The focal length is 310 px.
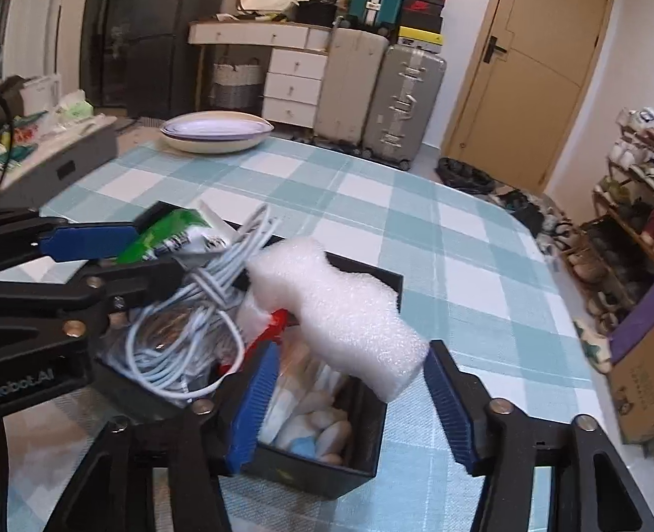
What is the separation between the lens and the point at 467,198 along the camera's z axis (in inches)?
19.63

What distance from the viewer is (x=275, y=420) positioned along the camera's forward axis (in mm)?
136

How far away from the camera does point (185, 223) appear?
0.14m

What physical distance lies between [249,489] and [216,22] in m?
2.20

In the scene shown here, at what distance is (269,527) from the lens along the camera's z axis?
0.391 ft

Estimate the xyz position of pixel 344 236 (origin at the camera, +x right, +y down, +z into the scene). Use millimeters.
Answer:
(19, -32, 333)

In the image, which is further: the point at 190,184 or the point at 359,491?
the point at 190,184

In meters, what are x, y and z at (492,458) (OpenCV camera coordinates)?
(0.038, 0.046, 0.055)

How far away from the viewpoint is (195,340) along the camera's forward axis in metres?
0.14

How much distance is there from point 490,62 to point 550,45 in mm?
526

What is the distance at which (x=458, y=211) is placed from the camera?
1.459 ft

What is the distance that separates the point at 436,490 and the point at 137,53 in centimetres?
266.0

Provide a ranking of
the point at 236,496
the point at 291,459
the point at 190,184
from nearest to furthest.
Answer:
1. the point at 291,459
2. the point at 236,496
3. the point at 190,184

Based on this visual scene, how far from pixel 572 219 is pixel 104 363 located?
2337mm

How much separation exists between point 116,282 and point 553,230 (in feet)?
6.54

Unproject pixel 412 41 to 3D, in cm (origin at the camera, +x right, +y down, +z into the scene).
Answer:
(45.6, -128.0, 136.7)

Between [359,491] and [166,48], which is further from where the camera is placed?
[166,48]

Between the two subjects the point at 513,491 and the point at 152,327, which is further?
the point at 152,327

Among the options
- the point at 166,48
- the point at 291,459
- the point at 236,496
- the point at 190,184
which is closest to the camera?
the point at 291,459

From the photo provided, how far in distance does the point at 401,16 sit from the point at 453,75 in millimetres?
624

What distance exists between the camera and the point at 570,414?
192 mm

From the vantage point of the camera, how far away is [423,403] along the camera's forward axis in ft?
0.64

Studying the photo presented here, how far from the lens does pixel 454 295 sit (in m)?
0.29
